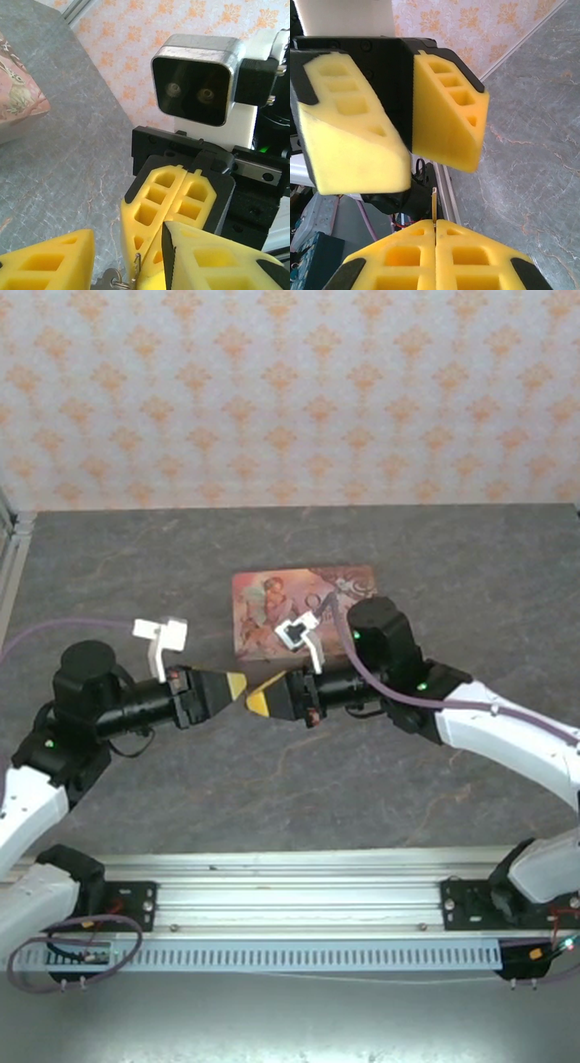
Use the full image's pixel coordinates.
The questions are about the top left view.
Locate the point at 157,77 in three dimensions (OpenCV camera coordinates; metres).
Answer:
(0.007, -0.038, 0.133)

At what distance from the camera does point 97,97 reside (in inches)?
26.68

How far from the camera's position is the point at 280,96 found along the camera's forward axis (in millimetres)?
186

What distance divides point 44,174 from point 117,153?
0.25 metres

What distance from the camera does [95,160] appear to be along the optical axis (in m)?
0.52

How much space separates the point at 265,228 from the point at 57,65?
589 millimetres

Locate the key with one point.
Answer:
(105, 278)

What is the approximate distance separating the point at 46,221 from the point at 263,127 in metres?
0.31

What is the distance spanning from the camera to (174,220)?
0.392ft

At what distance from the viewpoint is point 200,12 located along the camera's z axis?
69.1 centimetres

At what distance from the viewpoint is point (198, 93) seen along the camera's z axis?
5.09 inches

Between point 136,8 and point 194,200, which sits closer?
point 194,200

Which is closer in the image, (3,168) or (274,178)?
(274,178)

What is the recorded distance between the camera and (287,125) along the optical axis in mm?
203

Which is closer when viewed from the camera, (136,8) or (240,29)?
(240,29)

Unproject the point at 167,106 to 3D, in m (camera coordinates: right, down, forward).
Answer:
(0.013, -0.023, 0.146)

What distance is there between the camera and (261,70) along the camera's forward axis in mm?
113

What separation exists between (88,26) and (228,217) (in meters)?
0.83
